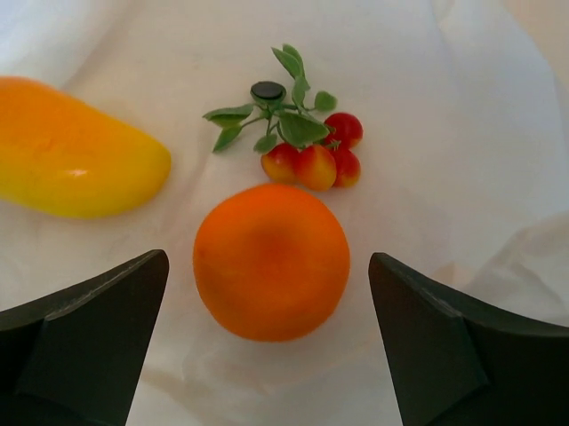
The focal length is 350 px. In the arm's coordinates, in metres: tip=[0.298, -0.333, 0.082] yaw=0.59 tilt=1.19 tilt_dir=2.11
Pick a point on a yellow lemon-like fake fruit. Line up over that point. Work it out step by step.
Yellow lemon-like fake fruit: pixel (74, 161)
Where the gripper would land: (259, 276)
Gap right in the image ≈ -0.097 m
Gap up in the image ≈ 0.051 m
Image right, in the arm's axes = (cos(yaw), sin(yaw)) = (cos(0.59), sin(0.59)) = (0.831, 0.556)
Image up, in the arm's axes = (-sin(yaw), cos(yaw)) = (-0.556, 0.831)
Move = gap right · image right + gap up · image up = -0.097 · (0.831, 0.556) + 0.051 · (-0.556, 0.831) = (-0.109, -0.012) m
Target = tip + move = (0.298, -0.333) + (-0.109, -0.012) = (0.189, -0.345) m
Length of the move = √((-0.109)² + (-0.012)²) = 0.110 m
Lined up already (within 0.02 m)? 0.110 ≥ 0.02, so no
